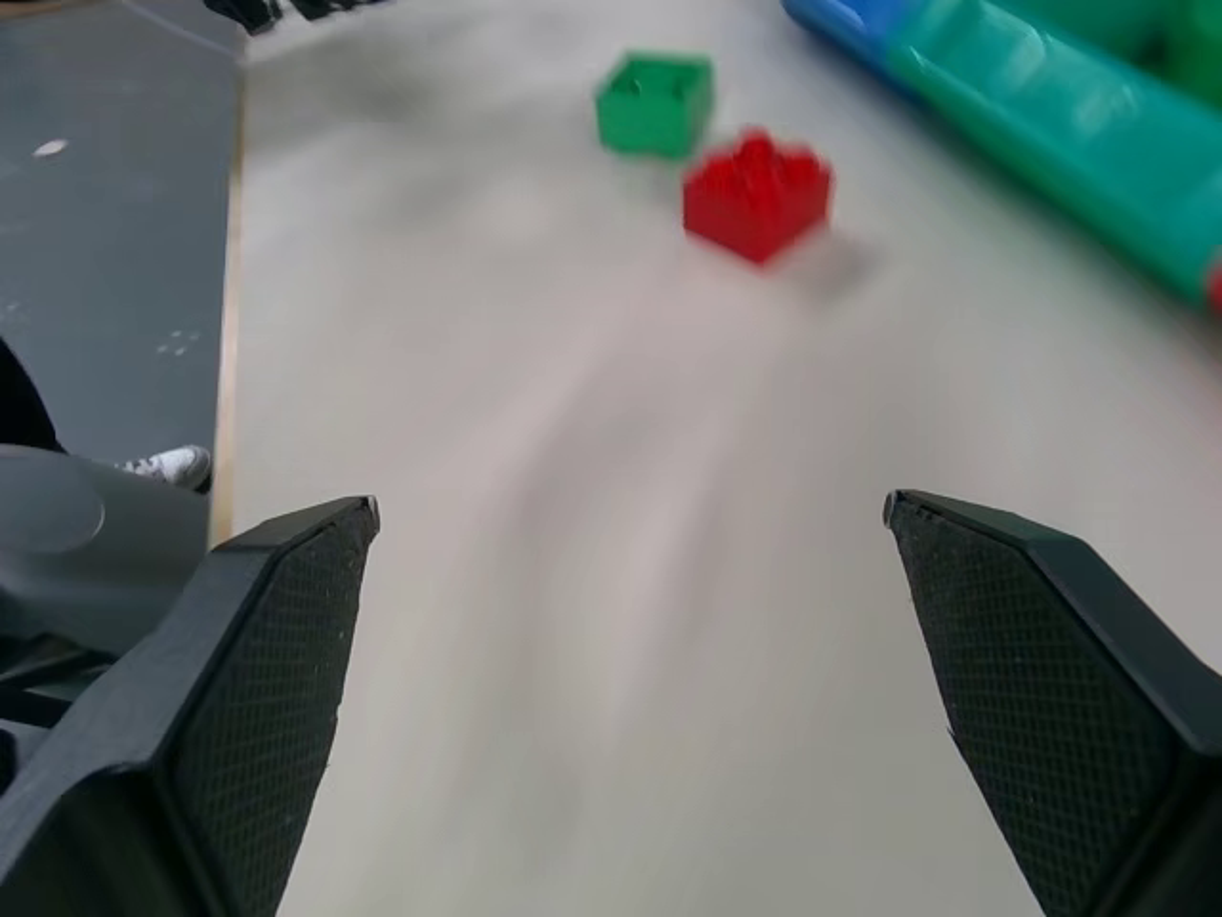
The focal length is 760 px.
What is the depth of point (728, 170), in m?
0.225
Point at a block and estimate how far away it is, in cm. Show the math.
Location: (655, 104)
Edges: (650, 154), (658, 55)
Span in pixels = sqrt((658 - 650)^2 + (154 - 55)^2) = 99 px
Real span: about 3.4 cm
Distance = focal length * real span / span in pixels = 760 * 3.4 / 99 = 26.1 cm
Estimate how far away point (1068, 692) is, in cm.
6.6
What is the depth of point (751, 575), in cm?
16.7
